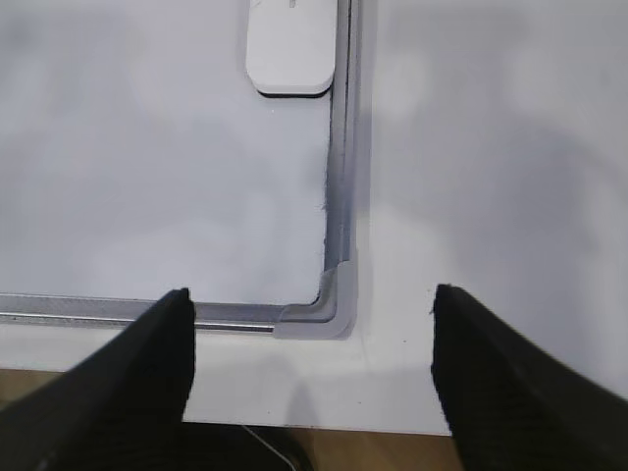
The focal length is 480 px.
Question: How far back from the lens is pixel <522, 93>? Answer in mm. Digits only.
Answer: 357

Question: How far back from the lens is pixel <238, 447>? Answer in mm. Digits only.
Answer: 292

Question: what is distance of pixel <396, 233> to the camera
Answer in mm. Digits only.
Answer: 328

Question: Range to pixel <534, 211>? Answer in mm. Digits only.
Answer: 330

